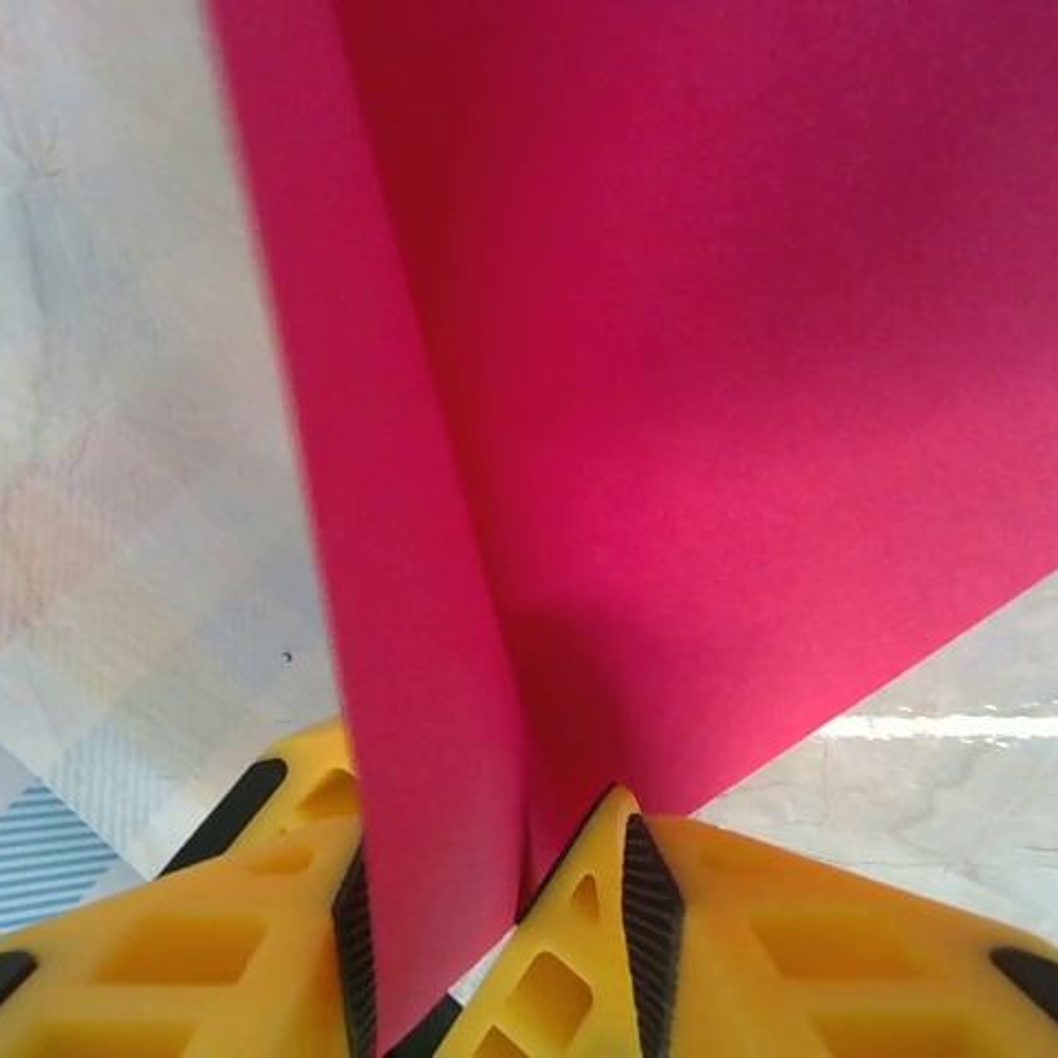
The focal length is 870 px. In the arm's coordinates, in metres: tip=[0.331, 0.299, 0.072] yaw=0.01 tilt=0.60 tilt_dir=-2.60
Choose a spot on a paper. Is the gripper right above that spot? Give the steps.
Paper: at (774, 276)
Going straight down, the gripper lands at: (641, 634)
Offset right in the image ≈ 0.005 m
Offset up in the image ≈ 0.050 m
Image right, in the arm's axes = (cos(yaw), sin(yaw)) = (cos(0.01), sin(0.01)) = (1.000, 0.010)
Image up, in the arm's axes = (-sin(yaw), cos(yaw)) = (-0.010, 1.000)
Move = offset right × image right + offset up × image up = 0.005 × (1.000, 0.010) + 0.050 × (-0.010, 1.000) = (0.005, 0.050) m
Target = tip + move = (0.331, 0.299) + (0.005, 0.050) = (0.336, 0.349) m
Length of the move = √(0.005² + 0.050²) = 0.050 m
Lined up (within 0.02 m)? 0.050 ≥ 0.02, so no
